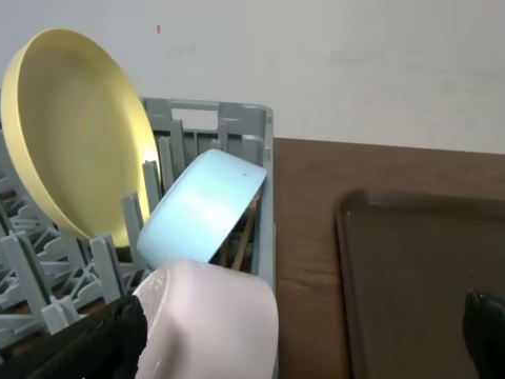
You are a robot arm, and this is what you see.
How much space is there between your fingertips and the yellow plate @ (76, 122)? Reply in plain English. About 28.9 centimetres.
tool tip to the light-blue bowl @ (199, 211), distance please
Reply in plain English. Roughly 14.5 centimetres.
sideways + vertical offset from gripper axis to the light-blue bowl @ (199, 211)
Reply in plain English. Move 6.5 centimetres left and 3.9 centimetres down.
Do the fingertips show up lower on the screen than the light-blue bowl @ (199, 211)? Yes.
